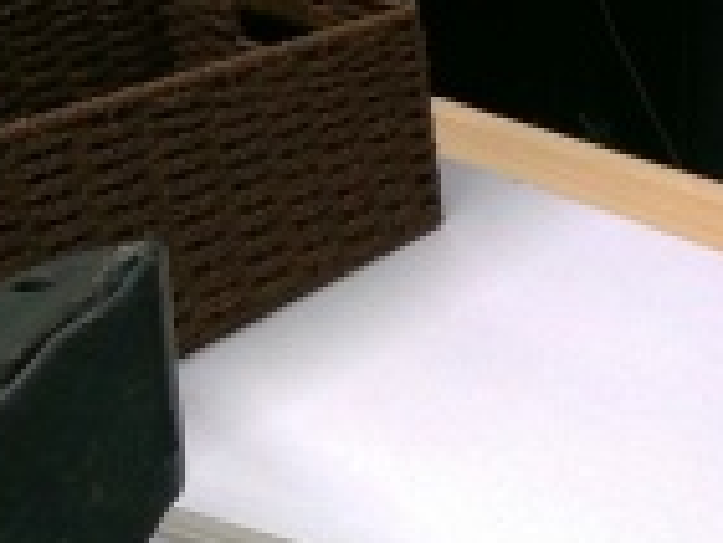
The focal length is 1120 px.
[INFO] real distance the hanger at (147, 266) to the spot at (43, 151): not visible
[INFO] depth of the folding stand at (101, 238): not in this picture
